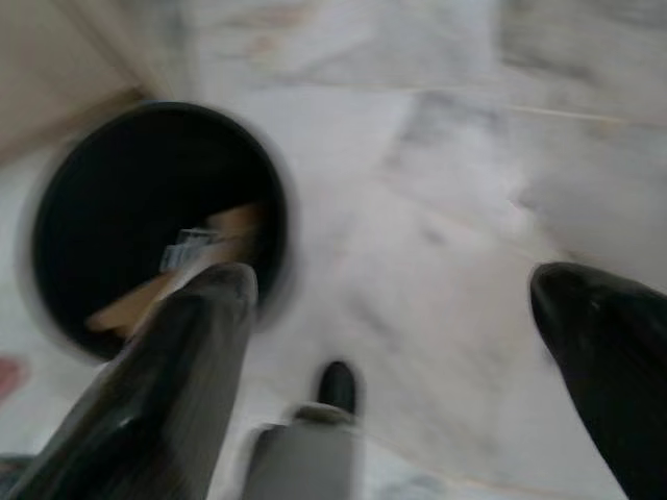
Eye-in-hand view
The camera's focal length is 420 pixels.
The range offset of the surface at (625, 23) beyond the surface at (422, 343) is 19 centimetres.
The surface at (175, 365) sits 6 centimetres from the camera.
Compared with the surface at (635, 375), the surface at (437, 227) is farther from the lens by 62 centimetres.
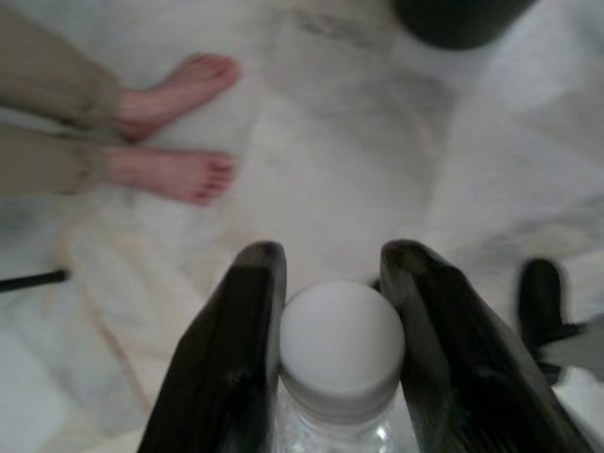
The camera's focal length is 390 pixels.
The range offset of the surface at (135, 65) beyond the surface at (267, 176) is 13 centimetres.
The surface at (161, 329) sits 69 centimetres from the camera.
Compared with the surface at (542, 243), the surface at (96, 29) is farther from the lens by 24 centimetres.
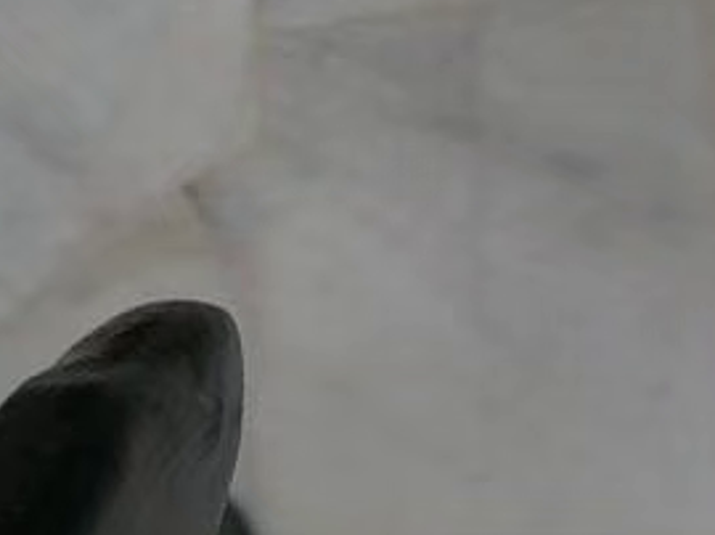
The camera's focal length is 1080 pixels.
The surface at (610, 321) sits 66 centimetres from the camera.
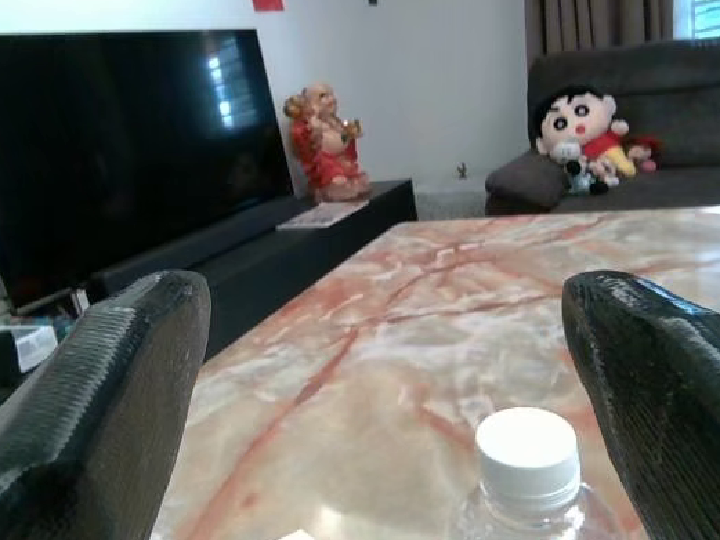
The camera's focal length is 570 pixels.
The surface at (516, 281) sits 62 centimetres from the camera.
